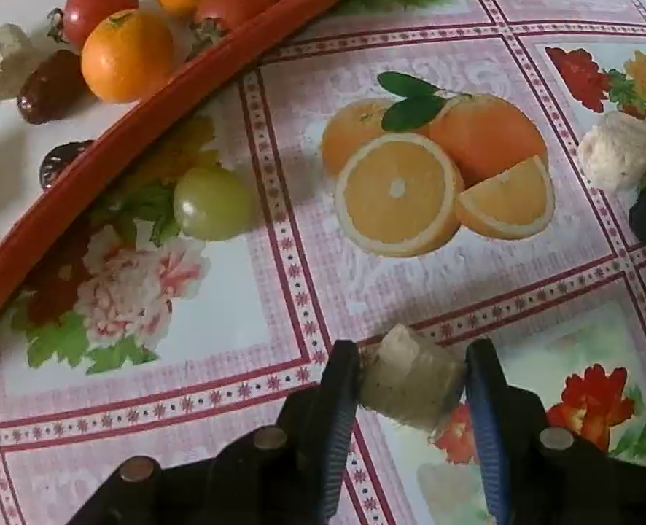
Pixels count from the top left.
Give me the depth of point (564, 233). Give it in centimeters. A rough figure will do. Tell me briefly.
=> Close to 15 cm.
Give me the depth of point (461, 182). Give it in centimeters. A rough figure will do. Tell me briefly.
=> Close to 15 cm.
Give me the depth of point (267, 316). Give it in centimeters. A rough figure will do. Tell me briefly.
=> Close to 14 cm.
Give me the depth of point (270, 244). Give it in centimeters. A rough figure will do. Tell me briefly.
=> Close to 14 cm.
